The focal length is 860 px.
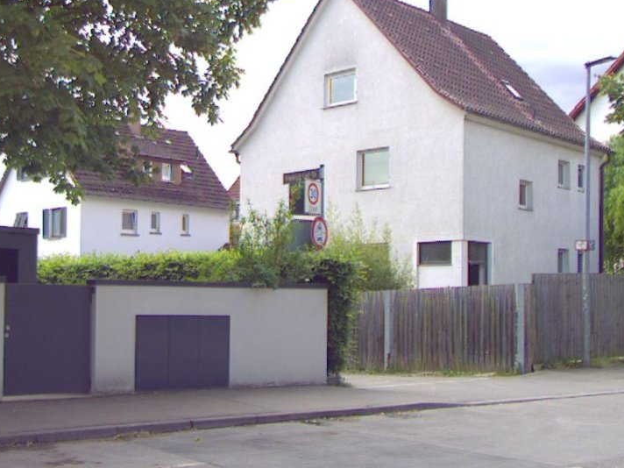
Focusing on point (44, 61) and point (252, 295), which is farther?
point (252, 295)

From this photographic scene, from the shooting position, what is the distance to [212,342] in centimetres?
1333

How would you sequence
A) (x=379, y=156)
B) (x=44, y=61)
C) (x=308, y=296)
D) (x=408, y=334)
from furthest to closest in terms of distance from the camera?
(x=379, y=156) → (x=408, y=334) → (x=308, y=296) → (x=44, y=61)

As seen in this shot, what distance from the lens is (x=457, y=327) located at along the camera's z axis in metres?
19.8

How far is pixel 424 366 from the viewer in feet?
65.3

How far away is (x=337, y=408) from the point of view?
1162 cm

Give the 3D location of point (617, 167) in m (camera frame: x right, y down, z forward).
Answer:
(10.35, -2.15, 32.65)

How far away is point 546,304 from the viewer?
19332 mm

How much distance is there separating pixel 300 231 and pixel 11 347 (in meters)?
6.19

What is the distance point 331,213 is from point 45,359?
16.4 meters

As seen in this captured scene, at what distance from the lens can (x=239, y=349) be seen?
1372 centimetres

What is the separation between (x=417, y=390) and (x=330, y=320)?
2357 mm

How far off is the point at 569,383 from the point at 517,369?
2.59 metres

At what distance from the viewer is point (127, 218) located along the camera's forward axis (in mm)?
38484

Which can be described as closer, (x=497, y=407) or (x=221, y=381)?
(x=497, y=407)

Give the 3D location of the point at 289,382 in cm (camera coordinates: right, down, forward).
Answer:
(-36, 221, 1343)

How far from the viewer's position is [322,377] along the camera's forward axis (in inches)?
583

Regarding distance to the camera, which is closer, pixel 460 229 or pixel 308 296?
pixel 308 296

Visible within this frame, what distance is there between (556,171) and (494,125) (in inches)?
173

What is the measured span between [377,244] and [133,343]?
34.3 feet

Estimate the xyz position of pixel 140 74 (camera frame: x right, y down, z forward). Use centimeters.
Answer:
(-227, -203, 1129)

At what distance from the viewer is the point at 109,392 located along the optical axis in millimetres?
11632

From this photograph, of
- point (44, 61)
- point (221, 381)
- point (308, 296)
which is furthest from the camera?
point (308, 296)
